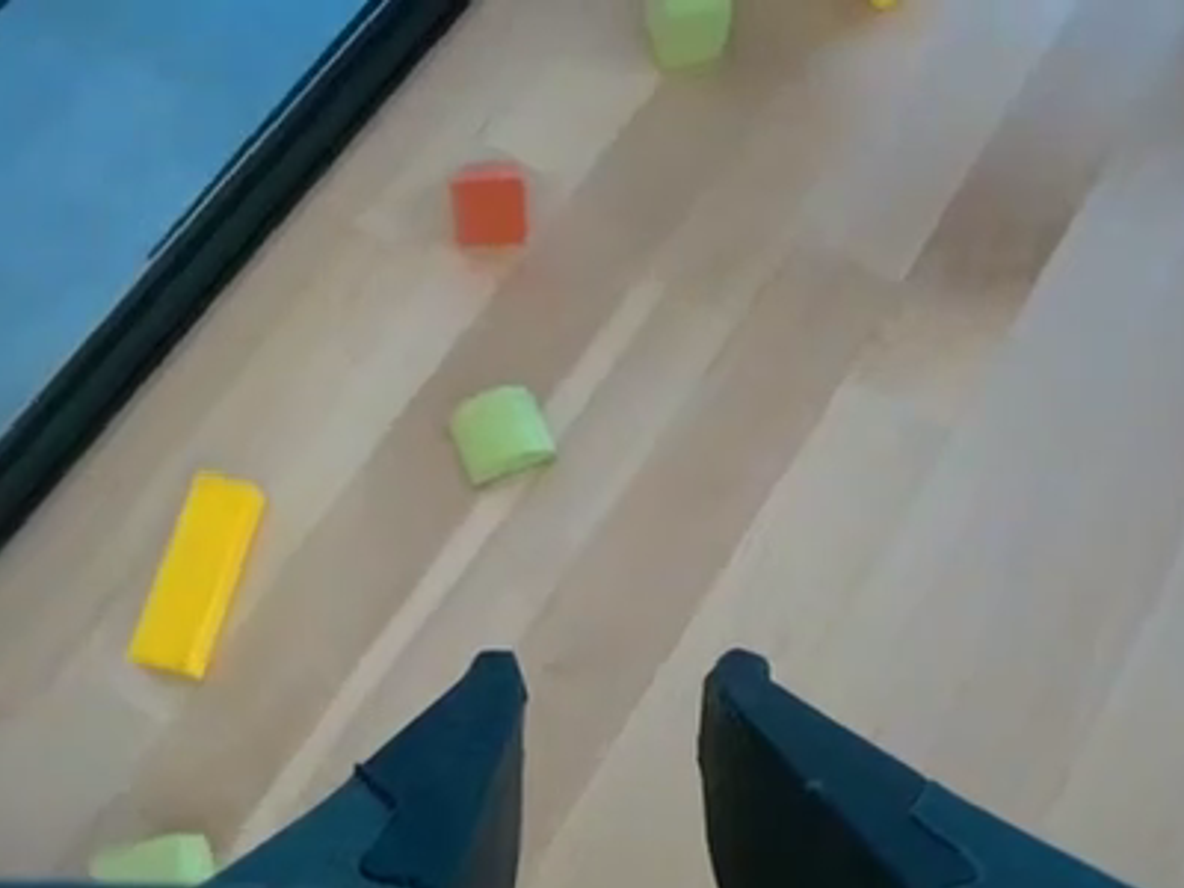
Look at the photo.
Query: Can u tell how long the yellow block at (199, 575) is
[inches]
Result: Approximately 3.0 inches.
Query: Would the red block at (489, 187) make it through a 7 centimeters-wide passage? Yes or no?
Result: Yes.
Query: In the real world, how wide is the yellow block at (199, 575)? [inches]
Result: Approximately 1.1 inches.
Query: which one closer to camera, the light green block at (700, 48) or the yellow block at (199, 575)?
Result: The yellow block.
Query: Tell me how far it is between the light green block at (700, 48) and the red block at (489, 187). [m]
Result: Approximately 0.142 meters.
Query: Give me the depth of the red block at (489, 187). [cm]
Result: Approximately 39.3 centimeters.
